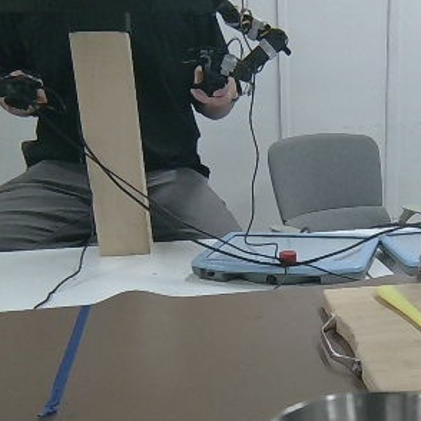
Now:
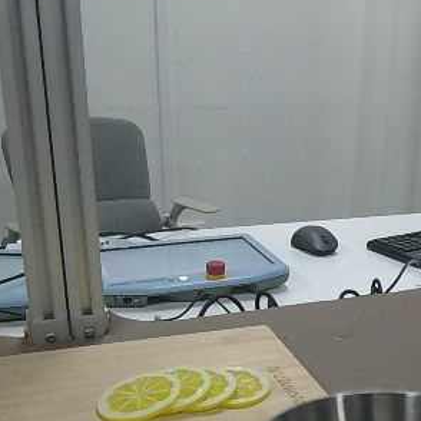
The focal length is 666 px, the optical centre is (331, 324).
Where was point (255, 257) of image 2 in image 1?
out of view
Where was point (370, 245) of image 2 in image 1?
out of view
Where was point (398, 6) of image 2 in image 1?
out of view
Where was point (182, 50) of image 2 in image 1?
[409, 71]
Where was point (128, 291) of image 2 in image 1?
out of view
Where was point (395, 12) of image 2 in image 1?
out of view
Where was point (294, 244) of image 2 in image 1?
out of view
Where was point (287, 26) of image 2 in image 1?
out of view
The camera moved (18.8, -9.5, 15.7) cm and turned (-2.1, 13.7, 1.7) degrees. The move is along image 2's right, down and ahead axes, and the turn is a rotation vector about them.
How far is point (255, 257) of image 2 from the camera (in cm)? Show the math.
In image 1: out of view, so can't triangulate
Estimated depth ≈ 110.7 cm
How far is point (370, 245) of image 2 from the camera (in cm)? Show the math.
In image 1: out of view, so can't triangulate
Estimated depth ≈ 128.3 cm
